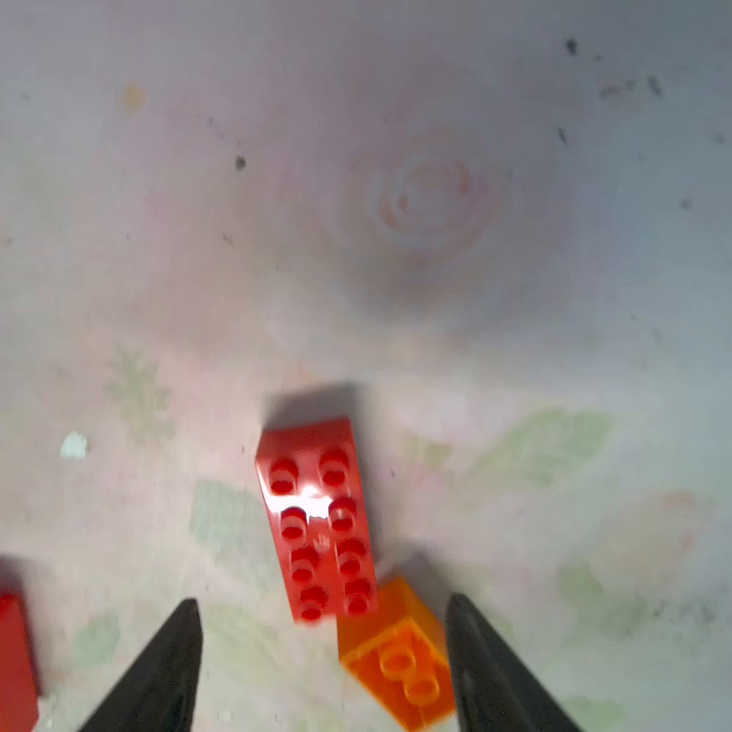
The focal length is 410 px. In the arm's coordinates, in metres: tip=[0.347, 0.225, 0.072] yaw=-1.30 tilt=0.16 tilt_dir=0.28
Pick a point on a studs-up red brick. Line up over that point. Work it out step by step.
Studs-up red brick: at (305, 461)
Where the gripper would land: (315, 514)
Error right in the picture: about -0.004 m
Error up in the picture: about 0.017 m
Picture right, in the arm's axes = (cos(yaw), sin(yaw)) = (cos(-1.30), sin(-1.30)) = (0.267, -0.964)
Picture up, in the arm's axes = (-sin(yaw), cos(yaw)) = (0.964, 0.267)
Move = error right * picture right + error up * picture up = -0.004 * (0.267, -0.964) + 0.017 * (0.964, 0.267) = (0.015, 0.008) m
New position = tip + move = (0.347, 0.225) + (0.015, 0.008) = (0.362, 0.233) m
Length of the move = sqrt(0.015^2 + 0.008^2) = 0.017 m
Lined up before moving (within 0.02 m)? 0.017 < 0.02, so yes
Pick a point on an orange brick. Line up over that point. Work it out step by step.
Orange brick: at (390, 642)
Where the gripper would land: (315, 514)
Error right in the picture: about 0.028 m
Error up in the picture: about -0.053 m
Picture right, in the arm's axes = (cos(yaw), sin(yaw)) = (cos(-1.30), sin(-1.30)) = (0.267, -0.964)
Picture up, in the arm's axes = (-sin(yaw), cos(yaw)) = (0.964, 0.267)
Move = error right * picture right + error up * picture up = 0.028 * (0.267, -0.964) + (-0.053) * (0.964, 0.267) = (-0.044, -0.041) m
New position = tip + move = (0.347, 0.225) + (-0.044, -0.041) = (0.303, 0.184) m
Length of the move = sqrt((-0.044)^2 + (-0.041)^2) = 0.060 m
Lined up before moving (within 0.02 m)? 0.060 >= 0.02, so no
